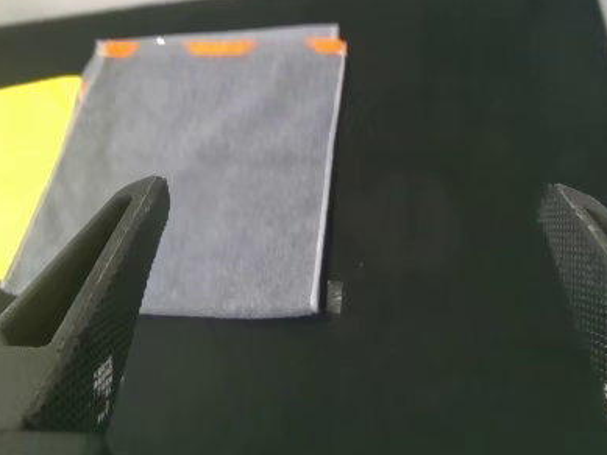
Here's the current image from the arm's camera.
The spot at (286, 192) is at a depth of 521 millimeters.
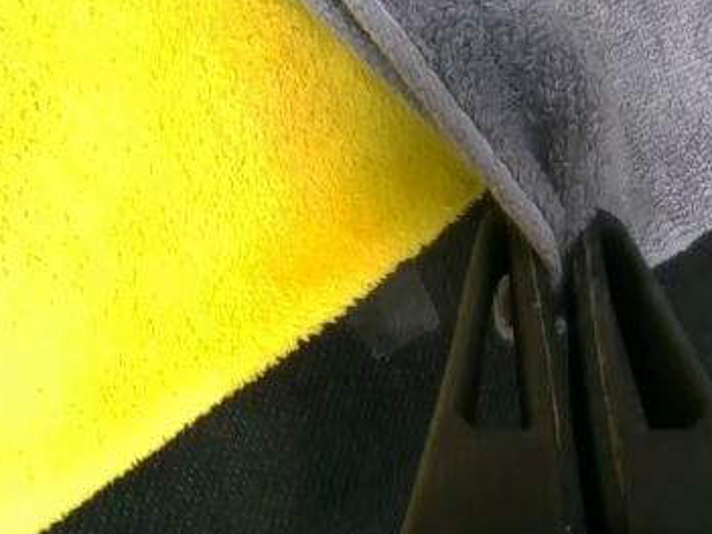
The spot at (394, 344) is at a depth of 145 millimeters.
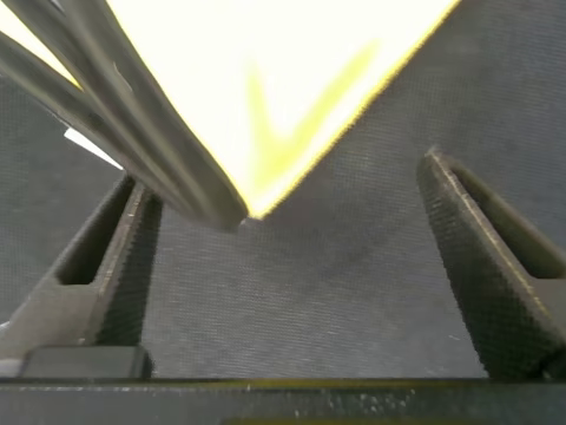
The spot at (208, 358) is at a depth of 180 millimeters.
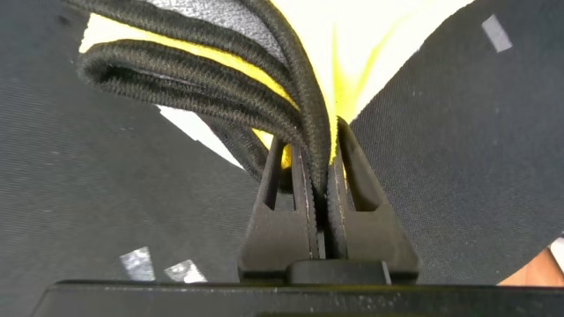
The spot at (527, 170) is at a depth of 217 millimeters.
